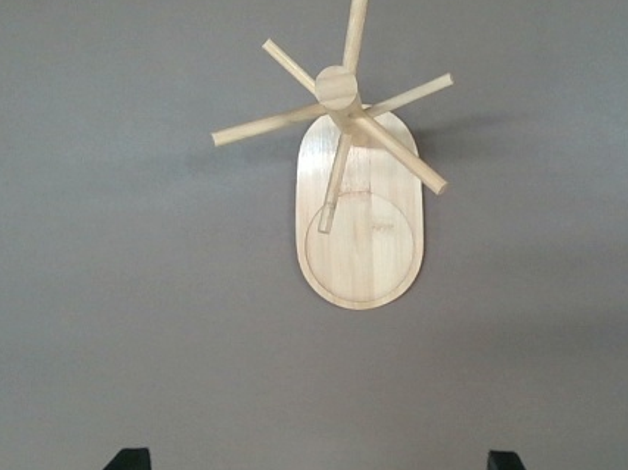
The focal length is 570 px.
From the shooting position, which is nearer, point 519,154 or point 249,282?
point 519,154

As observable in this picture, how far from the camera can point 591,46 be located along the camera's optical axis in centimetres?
58.3

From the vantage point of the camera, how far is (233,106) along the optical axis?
631 mm

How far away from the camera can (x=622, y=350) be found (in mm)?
601

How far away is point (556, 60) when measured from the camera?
0.588 meters

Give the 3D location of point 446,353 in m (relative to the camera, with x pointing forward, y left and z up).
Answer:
(0.625, -0.149, -0.133)

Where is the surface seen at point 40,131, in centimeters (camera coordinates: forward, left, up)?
(65.8, 30.1, 11.4)

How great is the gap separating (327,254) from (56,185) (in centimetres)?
31.4

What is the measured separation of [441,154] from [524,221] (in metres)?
0.114

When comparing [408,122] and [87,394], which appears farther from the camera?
[87,394]

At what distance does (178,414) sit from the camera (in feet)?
2.190

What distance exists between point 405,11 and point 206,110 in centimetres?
23.6

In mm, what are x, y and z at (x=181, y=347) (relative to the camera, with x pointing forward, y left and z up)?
(660, 151, -130)

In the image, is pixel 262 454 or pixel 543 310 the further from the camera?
pixel 262 454

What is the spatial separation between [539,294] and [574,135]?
0.174 meters

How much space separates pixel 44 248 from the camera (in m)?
0.669

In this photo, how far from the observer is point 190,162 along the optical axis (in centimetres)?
64.2

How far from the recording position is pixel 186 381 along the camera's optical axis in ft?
2.175

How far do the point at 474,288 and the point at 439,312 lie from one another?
0.153 ft

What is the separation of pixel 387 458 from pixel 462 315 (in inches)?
7.50

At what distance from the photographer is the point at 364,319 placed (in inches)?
24.91
